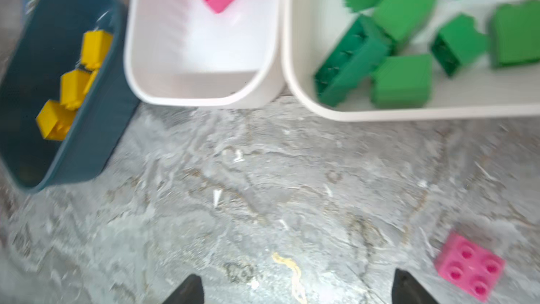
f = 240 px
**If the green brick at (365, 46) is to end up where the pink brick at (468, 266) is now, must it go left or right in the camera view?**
Right.

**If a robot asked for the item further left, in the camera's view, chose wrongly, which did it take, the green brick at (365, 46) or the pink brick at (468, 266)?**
The pink brick.

